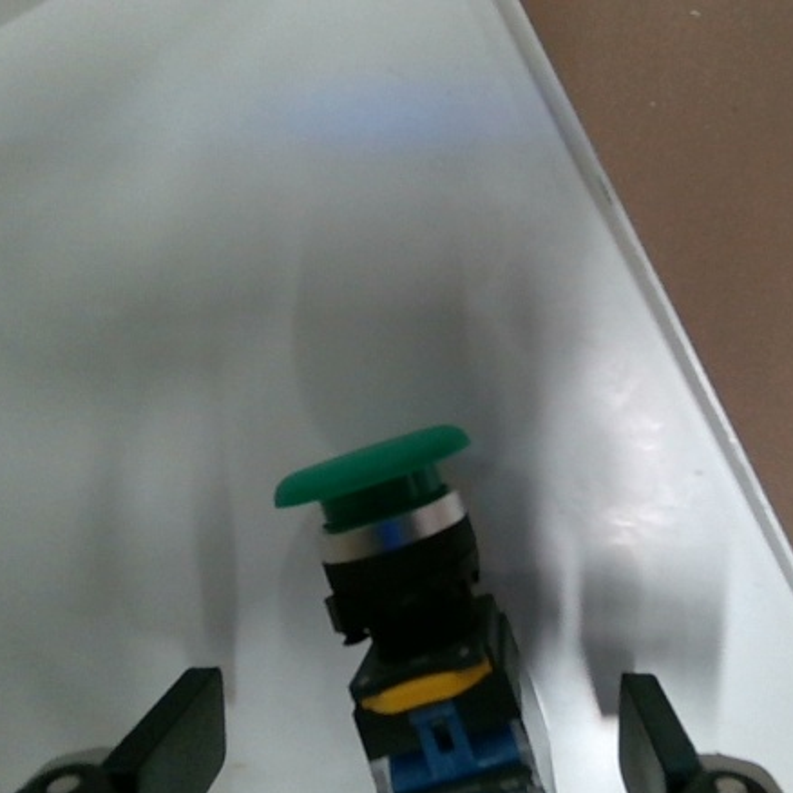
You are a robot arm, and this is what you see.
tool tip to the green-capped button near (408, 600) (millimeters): 46
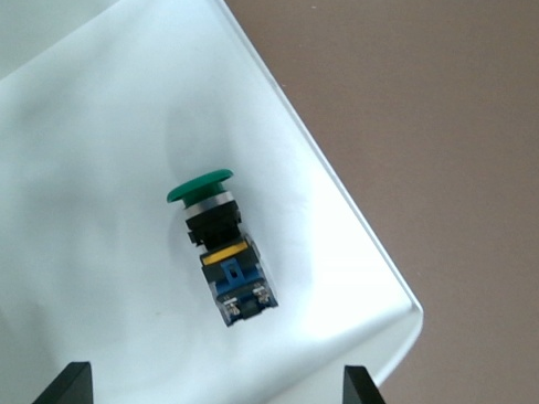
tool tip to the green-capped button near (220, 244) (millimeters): 78
